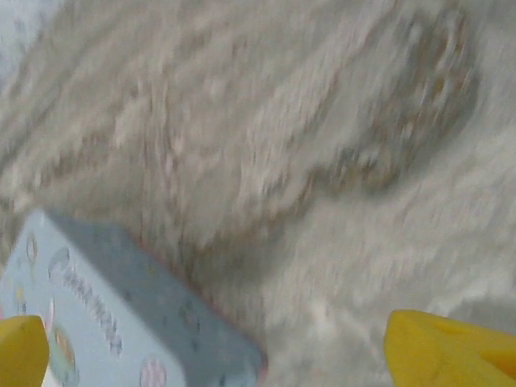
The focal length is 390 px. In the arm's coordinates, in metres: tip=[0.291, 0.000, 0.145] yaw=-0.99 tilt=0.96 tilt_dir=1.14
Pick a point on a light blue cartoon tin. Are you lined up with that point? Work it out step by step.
Light blue cartoon tin: pixel (141, 354)
Where the gripper would land, going straight down: (377, 320)
Error right in the picture ≈ -0.086 m
Error up in the picture ≈ -0.013 m
Picture right, in the arm's axes = (cos(yaw), sin(yaw)) = (cos(-0.99), sin(-0.99)) = (0.549, -0.836)
Picture up, in the arm's axes = (-sin(yaw), cos(yaw)) = (0.836, 0.549)
Move = error right · picture right + error up · picture up = -0.086 · (0.549, -0.836) + (-0.013) · (0.836, 0.549) = (-0.058, 0.065) m
Goal = tip + move = (0.291, 0.000) + (-0.058, 0.065) = (0.233, 0.065) m
Distance to move = √((-0.058)² + 0.065²) = 0.087 m
Lined up (within 0.02 m)? 0.087 ≥ 0.02, so no
